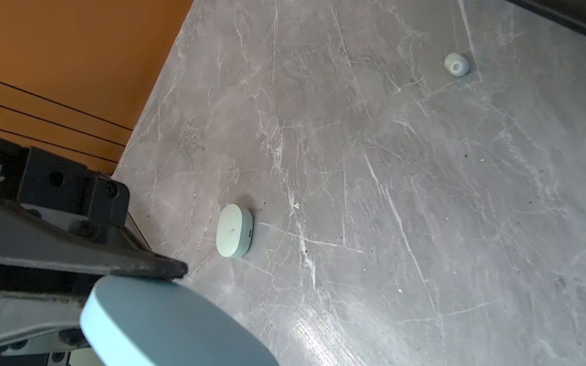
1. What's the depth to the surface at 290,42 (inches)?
about 18.1 inches
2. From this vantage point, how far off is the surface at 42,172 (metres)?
about 0.152 metres
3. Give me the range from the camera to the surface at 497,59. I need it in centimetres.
about 31.4 centimetres
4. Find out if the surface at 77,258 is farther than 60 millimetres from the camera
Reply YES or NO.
YES
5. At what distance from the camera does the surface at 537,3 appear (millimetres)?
about 299 millimetres
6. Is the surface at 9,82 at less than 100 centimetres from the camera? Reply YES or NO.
YES
